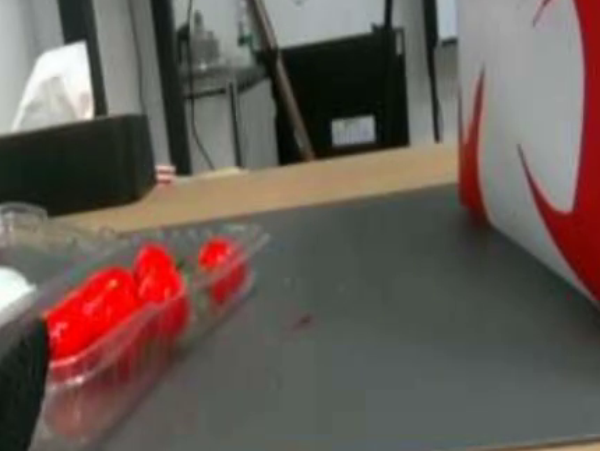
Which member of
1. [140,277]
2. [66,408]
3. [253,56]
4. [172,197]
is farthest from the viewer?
[253,56]

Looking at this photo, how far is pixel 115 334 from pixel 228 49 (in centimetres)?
252.3

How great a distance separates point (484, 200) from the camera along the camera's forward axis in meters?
0.46

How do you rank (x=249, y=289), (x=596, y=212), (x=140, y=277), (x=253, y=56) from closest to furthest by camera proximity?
(x=596, y=212) < (x=140, y=277) < (x=249, y=289) < (x=253, y=56)

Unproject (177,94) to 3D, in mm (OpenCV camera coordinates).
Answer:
(-270, -214, 1516)

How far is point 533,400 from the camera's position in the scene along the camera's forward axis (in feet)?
0.85

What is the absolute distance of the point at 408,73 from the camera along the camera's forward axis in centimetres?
274.6

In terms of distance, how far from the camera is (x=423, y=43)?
2.72 meters

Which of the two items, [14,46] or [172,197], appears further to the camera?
[14,46]

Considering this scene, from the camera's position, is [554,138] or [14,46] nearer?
[554,138]

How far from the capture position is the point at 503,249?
0.43 metres

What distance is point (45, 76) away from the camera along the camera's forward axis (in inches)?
32.14

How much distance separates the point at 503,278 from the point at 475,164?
89 millimetres

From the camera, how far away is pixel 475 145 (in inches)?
17.45

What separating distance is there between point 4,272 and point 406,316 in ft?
0.81

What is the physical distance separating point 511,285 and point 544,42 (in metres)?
0.10

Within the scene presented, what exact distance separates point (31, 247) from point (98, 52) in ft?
1.91

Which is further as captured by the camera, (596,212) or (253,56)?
(253,56)

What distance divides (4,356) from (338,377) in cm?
21.0

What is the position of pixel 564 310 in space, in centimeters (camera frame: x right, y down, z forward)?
(12.7, 3.1, 33.1)

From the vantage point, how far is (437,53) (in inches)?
105.24

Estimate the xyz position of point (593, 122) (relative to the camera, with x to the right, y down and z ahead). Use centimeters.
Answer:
(12.3, -3.2, 29.4)

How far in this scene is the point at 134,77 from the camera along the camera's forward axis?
1240 millimetres
